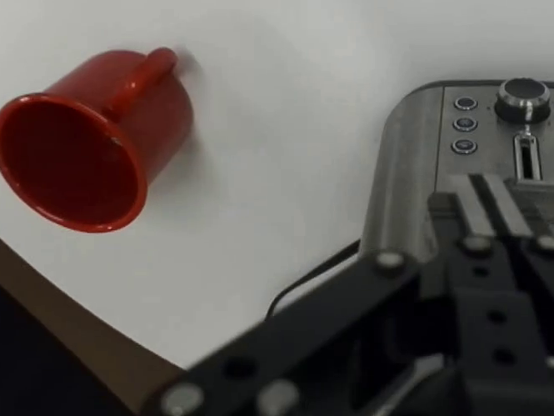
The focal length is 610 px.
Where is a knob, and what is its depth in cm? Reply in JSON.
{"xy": [521, 108], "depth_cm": 30.2}
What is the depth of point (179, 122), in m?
0.389
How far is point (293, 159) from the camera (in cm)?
41.1
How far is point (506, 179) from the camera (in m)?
0.273
